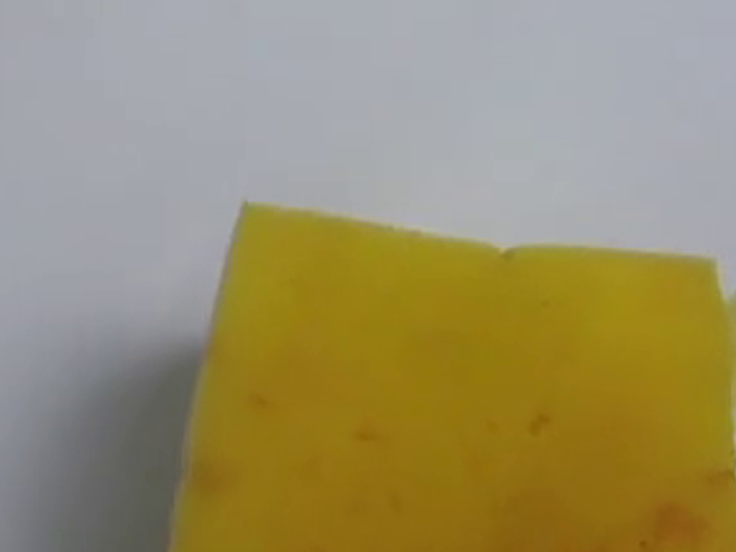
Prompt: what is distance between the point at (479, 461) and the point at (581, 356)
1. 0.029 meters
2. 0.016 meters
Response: 1

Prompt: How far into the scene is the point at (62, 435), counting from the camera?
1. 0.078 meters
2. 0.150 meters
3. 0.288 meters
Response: 3

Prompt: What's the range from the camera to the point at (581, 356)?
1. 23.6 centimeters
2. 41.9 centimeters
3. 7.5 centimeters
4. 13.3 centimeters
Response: 1

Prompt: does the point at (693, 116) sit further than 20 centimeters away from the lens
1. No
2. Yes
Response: 2

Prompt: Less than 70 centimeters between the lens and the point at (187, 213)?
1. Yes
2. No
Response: 1

